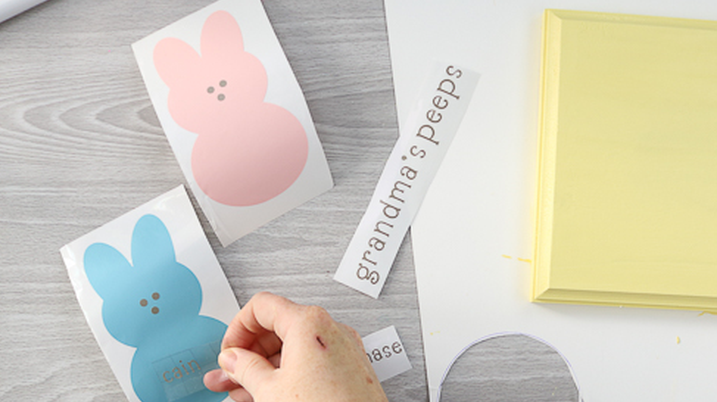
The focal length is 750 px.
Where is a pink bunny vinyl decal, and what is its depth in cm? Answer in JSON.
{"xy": [230, 115], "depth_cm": 41.4}
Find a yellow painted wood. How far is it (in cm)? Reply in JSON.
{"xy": [680, 164], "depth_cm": 41.3}
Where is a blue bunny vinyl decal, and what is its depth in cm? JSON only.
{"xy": [158, 318], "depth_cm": 41.6}
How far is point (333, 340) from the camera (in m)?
0.36
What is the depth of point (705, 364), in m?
0.43
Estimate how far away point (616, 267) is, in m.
0.41
